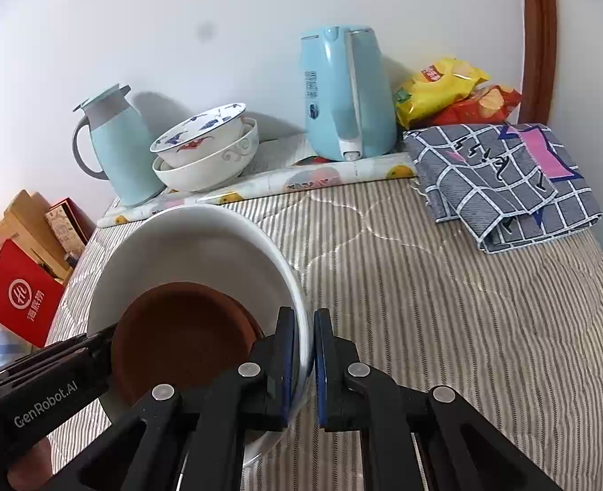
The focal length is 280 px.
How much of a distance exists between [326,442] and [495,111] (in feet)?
1.424

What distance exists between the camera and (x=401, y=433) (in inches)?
2.02

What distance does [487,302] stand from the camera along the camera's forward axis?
0.745 ft

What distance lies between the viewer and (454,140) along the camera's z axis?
30.2 centimetres

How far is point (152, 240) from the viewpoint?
0.136 m

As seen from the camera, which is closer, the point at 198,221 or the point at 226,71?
the point at 198,221

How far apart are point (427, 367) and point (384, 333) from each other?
5.2 cm

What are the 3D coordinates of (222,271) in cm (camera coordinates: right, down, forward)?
(-4.1, 1.4, 14.1)

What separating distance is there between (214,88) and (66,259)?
2.060 ft

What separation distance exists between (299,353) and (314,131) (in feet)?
1.207

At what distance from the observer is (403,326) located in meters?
0.238

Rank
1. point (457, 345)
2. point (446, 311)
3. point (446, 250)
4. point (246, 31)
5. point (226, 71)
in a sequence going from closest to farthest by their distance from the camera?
point (457, 345)
point (446, 311)
point (446, 250)
point (246, 31)
point (226, 71)

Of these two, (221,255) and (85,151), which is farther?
(85,151)

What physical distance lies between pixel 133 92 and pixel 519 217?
0.707 m

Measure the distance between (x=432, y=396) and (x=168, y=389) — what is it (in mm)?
76

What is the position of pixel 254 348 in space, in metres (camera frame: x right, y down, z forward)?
(-0.016, 0.035, 0.090)

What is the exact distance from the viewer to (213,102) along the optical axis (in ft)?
1.559

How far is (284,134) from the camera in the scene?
1.734ft

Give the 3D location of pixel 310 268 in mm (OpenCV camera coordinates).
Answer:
(10, 25, 305)

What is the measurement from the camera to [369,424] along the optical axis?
0.057m

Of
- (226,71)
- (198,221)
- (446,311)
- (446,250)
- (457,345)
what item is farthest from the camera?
(226,71)

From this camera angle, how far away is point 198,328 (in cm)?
11.8
